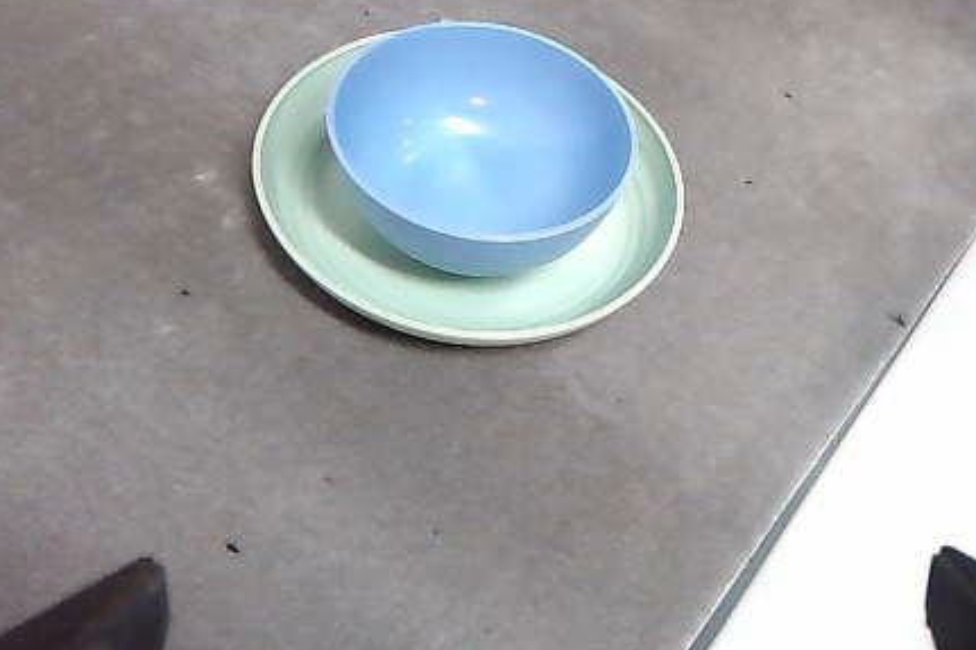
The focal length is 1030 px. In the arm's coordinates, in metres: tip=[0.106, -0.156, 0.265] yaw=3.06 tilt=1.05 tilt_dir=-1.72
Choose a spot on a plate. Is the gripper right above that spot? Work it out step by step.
Plate: pixel (637, 245)
Where the gripper would land: below the picture
Error right in the picture ≈ 0.067 m
Error up in the picture ≈ 0.292 m
Picture right, in the arm's axes = (cos(yaw), sin(yaw)) = (cos(3.06), sin(3.06)) = (-0.997, 0.082)
Picture up, in the arm's axes = (-sin(yaw), cos(yaw)) = (-0.082, -0.997)
Move = error right × picture right + error up × picture up = 0.067 × (-0.997, 0.082) + 0.292 × (-0.082, -0.997) = (-0.091, -0.286) m
Target = tip + move = (0.106, -0.156) + (-0.091, -0.286) = (0.015, -0.442) m
Distance to move = √((-0.091)² + (-0.286)²) = 0.300 m
Lined up (within 0.02 m)? 0.300 ≥ 0.02, so no
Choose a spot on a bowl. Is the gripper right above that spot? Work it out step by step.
Bowl: pixel (476, 141)
Where the gripper would land: below the picture
Error right in the picture ≈ -0.014 m
Error up in the picture ≈ 0.339 m
Picture right, in the arm's axes = (cos(yaw), sin(yaw)) = (cos(3.06), sin(3.06)) = (-0.997, 0.082)
Picture up, in the arm's axes = (-sin(yaw), cos(yaw)) = (-0.082, -0.997)
Move = error right × picture right + error up × picture up = -0.014 × (-0.997, 0.082) + 0.339 × (-0.082, -0.997) = (-0.014, -0.339) m
Target = tip + move = (0.106, -0.156) + (-0.014, -0.339) = (0.092, -0.495) m
Distance to move = √((-0.014)² + (-0.339)²) = 0.339 m
Lined up (within 0.02 m)? 0.339 ≥ 0.02, so no
